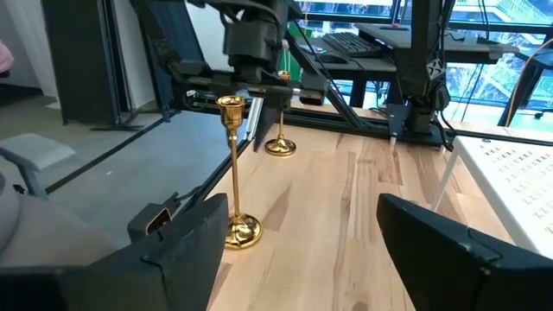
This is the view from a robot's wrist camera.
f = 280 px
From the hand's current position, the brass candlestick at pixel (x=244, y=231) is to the left.
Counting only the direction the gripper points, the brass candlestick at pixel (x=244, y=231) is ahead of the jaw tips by 22 cm.
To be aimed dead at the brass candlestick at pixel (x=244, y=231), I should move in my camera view down.
